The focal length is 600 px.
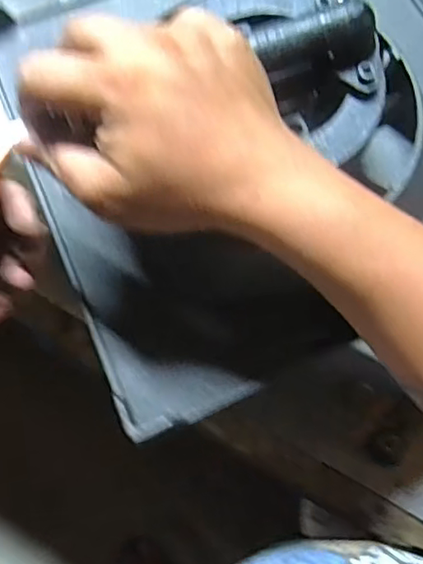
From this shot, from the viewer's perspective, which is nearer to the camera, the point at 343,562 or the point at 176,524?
the point at 343,562

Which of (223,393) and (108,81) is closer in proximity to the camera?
(108,81)

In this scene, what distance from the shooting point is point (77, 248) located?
0.366 metres

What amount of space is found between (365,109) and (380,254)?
11.7 centimetres

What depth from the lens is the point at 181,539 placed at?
1.289m

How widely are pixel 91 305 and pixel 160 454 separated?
3.396ft

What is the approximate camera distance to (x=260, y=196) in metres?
0.253

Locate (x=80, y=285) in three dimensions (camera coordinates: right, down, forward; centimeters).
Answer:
(-7.5, 0.1, 35.8)

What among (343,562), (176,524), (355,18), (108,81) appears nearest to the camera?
(108,81)

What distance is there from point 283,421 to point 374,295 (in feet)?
1.242

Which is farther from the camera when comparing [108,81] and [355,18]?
[355,18]

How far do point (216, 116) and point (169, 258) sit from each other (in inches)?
4.70

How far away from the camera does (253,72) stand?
0.278 m

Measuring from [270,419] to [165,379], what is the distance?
29.1cm

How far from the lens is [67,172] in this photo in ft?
0.895

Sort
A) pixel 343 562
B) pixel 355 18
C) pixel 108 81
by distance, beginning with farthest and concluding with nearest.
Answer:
pixel 343 562 > pixel 355 18 > pixel 108 81

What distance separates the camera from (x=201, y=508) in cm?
128.9

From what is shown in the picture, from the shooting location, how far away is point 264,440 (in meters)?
0.608

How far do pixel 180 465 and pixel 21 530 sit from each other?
1.182ft

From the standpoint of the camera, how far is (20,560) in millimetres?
1318

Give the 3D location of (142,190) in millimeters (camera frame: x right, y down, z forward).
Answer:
(-28, -39, 257)

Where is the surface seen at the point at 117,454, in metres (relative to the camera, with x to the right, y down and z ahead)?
(-0.199, 0.372, 1.339)

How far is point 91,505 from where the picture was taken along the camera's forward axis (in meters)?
1.334
